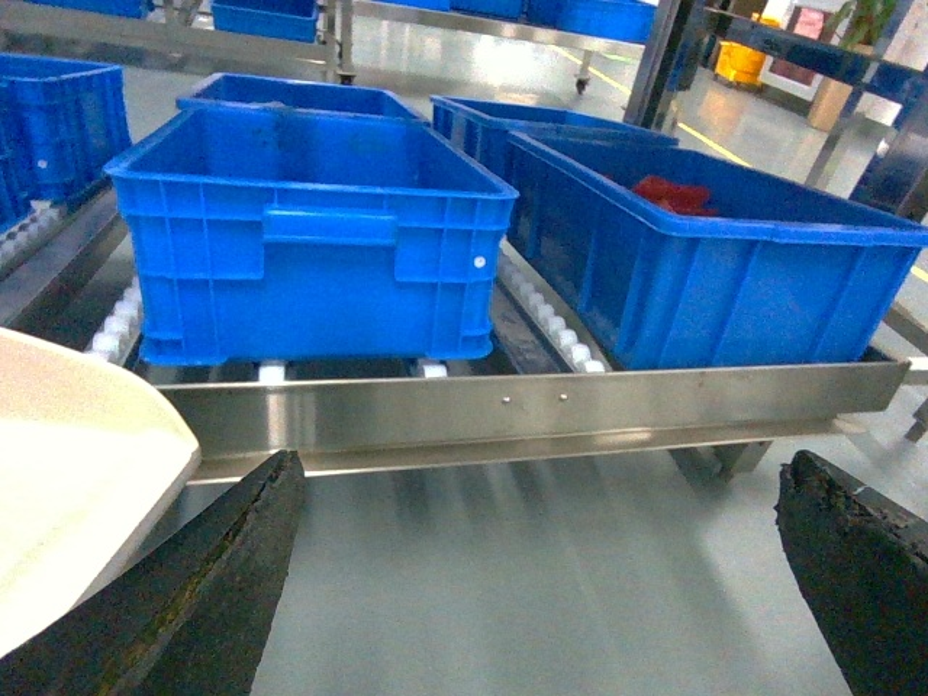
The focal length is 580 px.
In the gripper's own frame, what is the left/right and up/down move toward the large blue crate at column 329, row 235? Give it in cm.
Move 12.9 centimeters left and 7.5 centimeters down.
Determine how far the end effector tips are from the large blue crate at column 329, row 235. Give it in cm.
About 39.8 centimeters straight-line.
